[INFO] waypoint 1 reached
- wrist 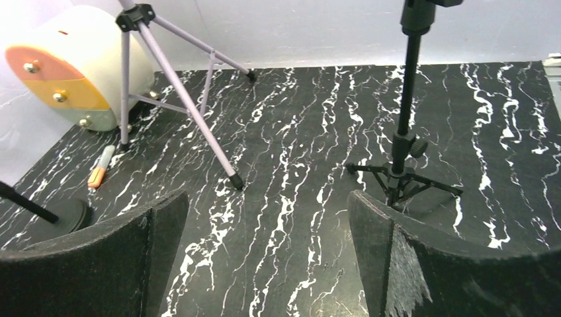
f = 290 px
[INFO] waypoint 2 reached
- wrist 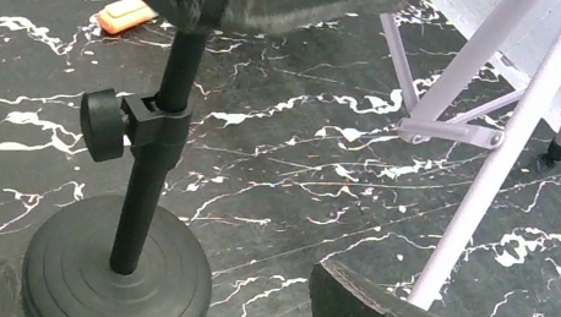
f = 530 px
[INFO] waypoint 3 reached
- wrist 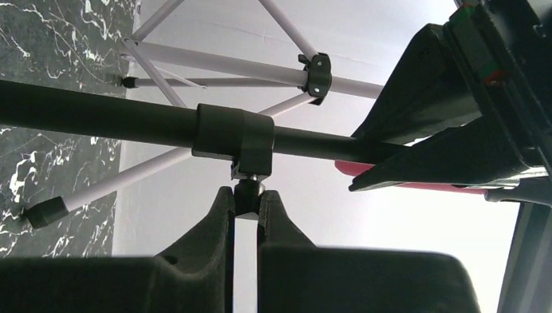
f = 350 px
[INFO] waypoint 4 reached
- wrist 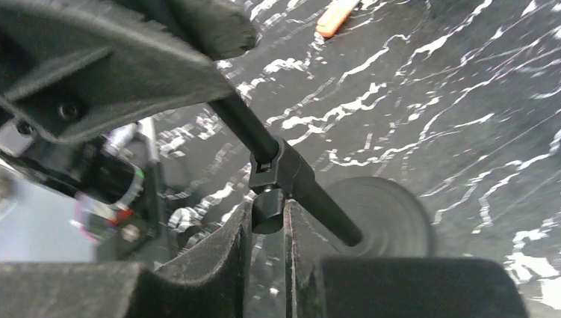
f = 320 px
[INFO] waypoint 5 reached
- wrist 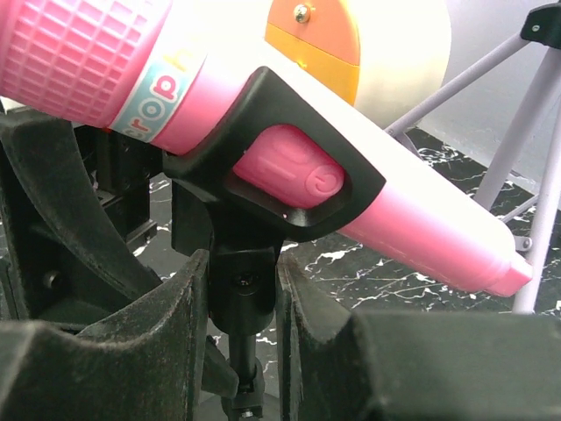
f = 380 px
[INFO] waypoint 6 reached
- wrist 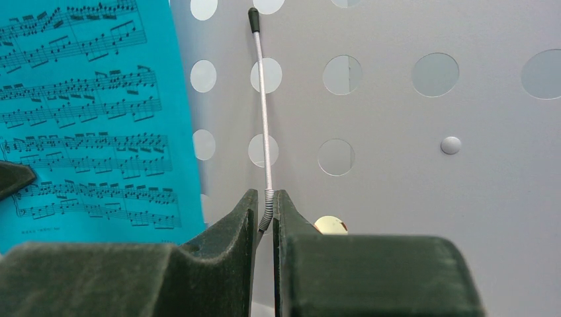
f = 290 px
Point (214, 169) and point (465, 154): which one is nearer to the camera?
point (465, 154)
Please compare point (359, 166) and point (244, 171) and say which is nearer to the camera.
point (359, 166)
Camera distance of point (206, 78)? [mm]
174 millimetres
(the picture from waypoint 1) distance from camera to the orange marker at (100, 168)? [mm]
637 millimetres
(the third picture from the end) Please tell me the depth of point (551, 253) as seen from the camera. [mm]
195 millimetres
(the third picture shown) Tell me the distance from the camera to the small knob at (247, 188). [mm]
136 millimetres
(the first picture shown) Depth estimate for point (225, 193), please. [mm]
523 millimetres
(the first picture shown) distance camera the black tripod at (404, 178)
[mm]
360 millimetres
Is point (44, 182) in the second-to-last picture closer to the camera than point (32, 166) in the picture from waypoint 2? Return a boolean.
true
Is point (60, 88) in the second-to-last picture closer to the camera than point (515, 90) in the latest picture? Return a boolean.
true
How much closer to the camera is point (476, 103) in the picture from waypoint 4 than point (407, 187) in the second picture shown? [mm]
197 millimetres
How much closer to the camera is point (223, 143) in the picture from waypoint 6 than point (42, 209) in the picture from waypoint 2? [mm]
140 millimetres
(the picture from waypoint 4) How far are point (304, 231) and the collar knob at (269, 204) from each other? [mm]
37 millimetres
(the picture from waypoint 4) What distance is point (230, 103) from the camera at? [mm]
119 millimetres
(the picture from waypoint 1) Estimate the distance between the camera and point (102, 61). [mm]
604 millimetres
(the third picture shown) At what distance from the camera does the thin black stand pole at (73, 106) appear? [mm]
111 millimetres
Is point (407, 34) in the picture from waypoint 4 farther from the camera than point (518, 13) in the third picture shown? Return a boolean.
true
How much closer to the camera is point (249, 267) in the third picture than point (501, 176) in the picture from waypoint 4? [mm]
190 millimetres
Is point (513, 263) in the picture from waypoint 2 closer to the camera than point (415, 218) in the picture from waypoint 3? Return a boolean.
true
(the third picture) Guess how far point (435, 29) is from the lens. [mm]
133 millimetres
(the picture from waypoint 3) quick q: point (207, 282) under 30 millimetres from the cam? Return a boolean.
false
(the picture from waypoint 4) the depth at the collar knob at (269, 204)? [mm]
136 millimetres
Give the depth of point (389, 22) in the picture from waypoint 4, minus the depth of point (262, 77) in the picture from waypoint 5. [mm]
284 millimetres
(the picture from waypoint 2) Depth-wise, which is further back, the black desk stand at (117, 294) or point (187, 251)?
point (187, 251)
